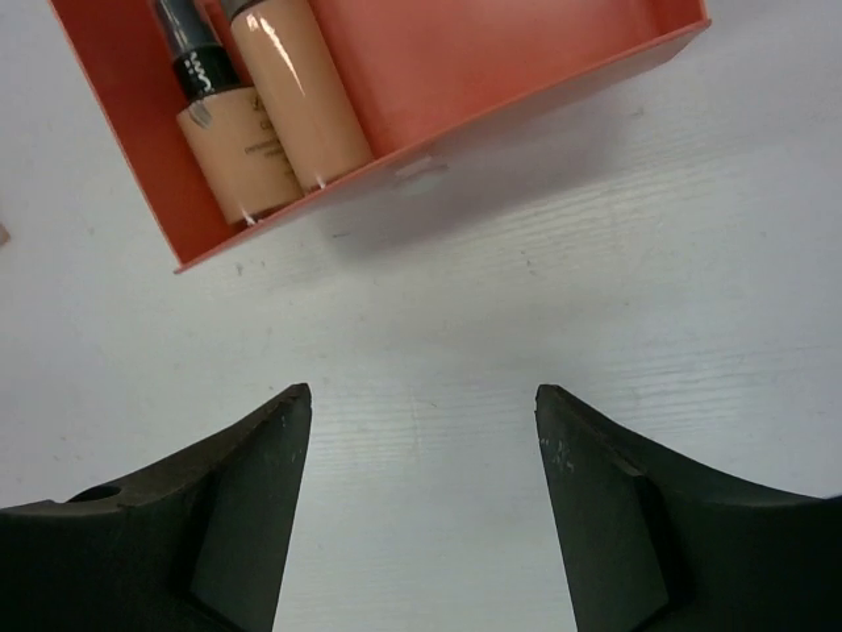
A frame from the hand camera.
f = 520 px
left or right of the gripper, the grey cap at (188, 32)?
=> left
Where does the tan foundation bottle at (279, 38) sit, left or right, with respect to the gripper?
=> left
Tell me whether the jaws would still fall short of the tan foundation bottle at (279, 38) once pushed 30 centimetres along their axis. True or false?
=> false
